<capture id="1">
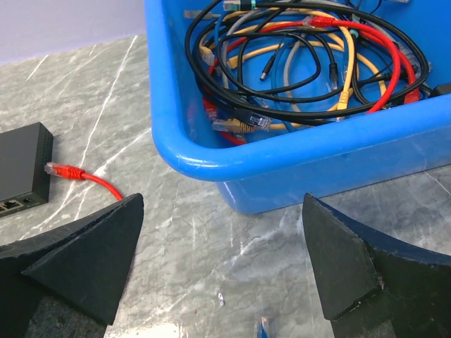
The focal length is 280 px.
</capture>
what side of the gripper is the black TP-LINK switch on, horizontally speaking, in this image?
left

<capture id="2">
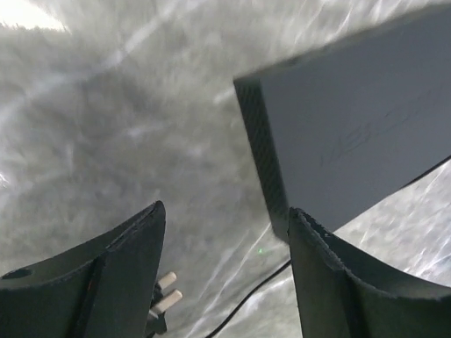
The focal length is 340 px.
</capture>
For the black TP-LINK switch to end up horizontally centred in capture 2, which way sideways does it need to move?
left

